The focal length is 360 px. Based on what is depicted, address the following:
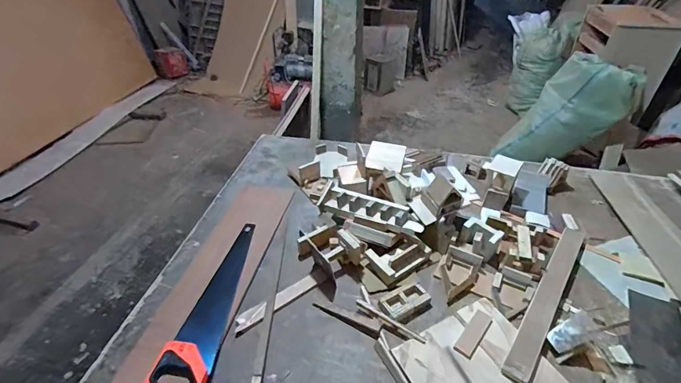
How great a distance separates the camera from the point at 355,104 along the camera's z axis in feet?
6.531

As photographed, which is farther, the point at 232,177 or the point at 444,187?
the point at 232,177

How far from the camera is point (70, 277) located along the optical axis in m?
2.044

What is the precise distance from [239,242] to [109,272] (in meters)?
1.548

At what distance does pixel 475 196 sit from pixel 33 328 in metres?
2.191

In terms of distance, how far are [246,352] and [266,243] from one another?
12.54 inches

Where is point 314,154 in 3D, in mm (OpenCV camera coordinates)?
(-99, -144, 1413)

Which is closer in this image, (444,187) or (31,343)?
(444,187)

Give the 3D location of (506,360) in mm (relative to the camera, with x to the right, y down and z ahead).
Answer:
(349, 354, 732)

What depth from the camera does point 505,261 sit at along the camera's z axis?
939 millimetres

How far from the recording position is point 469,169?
1.337 metres

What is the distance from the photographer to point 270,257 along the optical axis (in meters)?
0.997

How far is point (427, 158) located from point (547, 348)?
734mm

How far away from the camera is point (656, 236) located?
1063mm

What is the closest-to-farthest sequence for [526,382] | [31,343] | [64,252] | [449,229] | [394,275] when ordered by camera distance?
[526,382] < [394,275] < [449,229] < [31,343] < [64,252]

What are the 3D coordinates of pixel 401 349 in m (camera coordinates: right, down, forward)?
(0.134, 0.345, 0.770)

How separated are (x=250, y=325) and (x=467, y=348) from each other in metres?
0.488

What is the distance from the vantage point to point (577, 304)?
0.874 m

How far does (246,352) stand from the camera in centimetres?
78.7

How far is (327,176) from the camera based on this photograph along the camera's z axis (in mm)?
1270

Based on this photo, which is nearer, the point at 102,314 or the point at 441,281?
the point at 441,281

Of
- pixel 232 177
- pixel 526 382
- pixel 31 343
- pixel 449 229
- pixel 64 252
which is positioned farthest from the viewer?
pixel 64 252

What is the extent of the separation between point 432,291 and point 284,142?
92.2 centimetres
